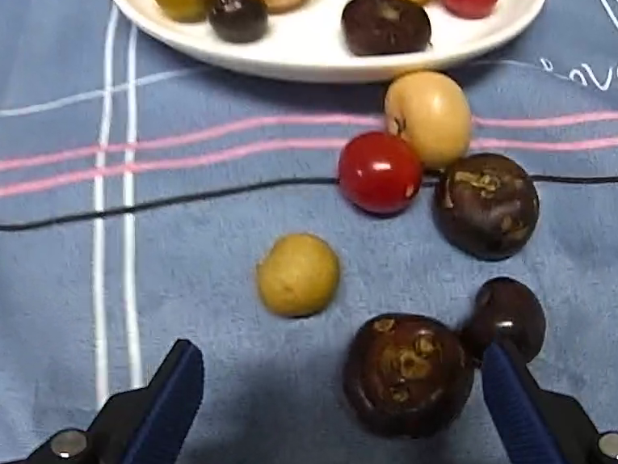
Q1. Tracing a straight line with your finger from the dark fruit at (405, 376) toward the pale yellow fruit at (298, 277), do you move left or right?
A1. left

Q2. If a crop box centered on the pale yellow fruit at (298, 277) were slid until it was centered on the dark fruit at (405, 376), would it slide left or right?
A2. right

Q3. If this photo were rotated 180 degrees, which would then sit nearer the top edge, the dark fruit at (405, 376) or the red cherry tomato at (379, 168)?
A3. the dark fruit

